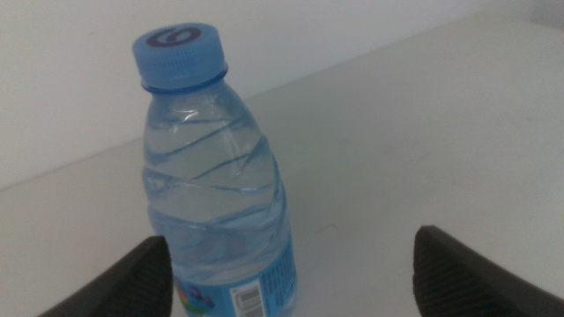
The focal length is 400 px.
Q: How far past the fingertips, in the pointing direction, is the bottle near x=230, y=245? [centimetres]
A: 6.3 cm
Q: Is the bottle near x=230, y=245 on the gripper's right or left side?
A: left
